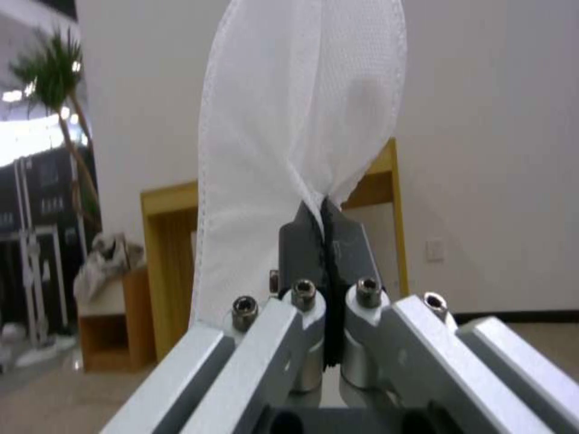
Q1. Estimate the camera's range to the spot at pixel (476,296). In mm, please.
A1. Its depth is about 1530 mm.

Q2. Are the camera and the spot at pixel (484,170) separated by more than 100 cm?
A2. yes

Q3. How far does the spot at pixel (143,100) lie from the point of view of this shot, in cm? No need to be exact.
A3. About 188 cm from the camera.

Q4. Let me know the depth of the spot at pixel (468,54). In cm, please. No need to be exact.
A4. 148 cm, roughly.

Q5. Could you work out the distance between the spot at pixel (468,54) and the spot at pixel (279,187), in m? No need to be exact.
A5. roughly 1.72 m

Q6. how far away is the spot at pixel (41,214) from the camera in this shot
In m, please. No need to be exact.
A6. Maybe 1.97 m.

